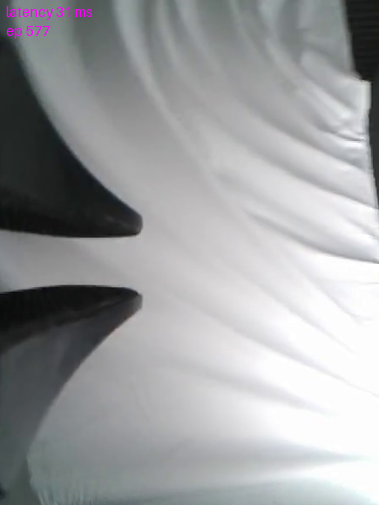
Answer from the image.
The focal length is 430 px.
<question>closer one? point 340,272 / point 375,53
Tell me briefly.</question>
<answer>point 340,272</answer>
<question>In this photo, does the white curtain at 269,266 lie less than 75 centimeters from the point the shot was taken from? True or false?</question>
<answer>False</answer>
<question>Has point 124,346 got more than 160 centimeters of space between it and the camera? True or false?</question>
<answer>False</answer>
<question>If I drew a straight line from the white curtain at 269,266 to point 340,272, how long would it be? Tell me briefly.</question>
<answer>approx 17.5 centimeters</answer>
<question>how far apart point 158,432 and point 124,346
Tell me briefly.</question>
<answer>~19.5 centimeters</answer>
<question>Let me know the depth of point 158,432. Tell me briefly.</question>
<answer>About 89.6 centimeters from the camera.</answer>
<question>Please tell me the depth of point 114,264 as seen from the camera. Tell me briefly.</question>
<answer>About 102.7 centimeters.</answer>
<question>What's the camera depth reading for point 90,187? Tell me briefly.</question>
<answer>Looks like 9.0 centimeters.</answer>
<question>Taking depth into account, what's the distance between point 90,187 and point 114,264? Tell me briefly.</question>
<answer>That's roughly 95.1 centimeters.</answer>
